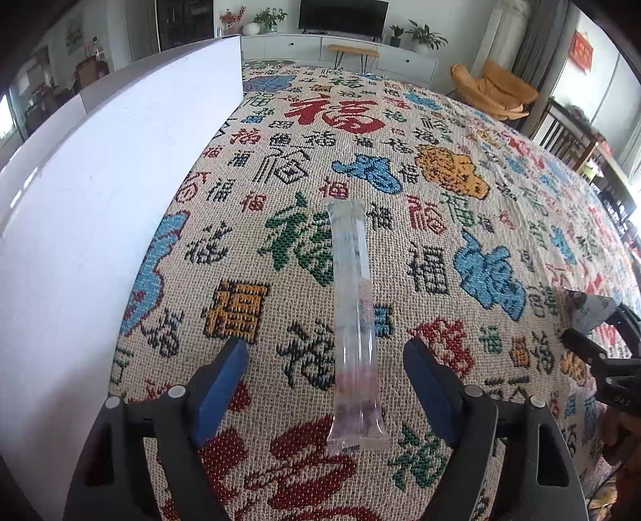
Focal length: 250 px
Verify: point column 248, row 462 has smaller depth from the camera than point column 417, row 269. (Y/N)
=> Y
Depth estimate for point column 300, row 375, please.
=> Somewhere near 11.6 centimeters.
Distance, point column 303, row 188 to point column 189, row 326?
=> Estimated: 12.6 centimeters.
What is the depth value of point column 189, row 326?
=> About 12.0 centimeters.
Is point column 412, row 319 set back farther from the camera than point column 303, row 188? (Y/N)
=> N
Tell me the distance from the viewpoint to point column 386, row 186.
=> 19.0 centimeters, roughly.
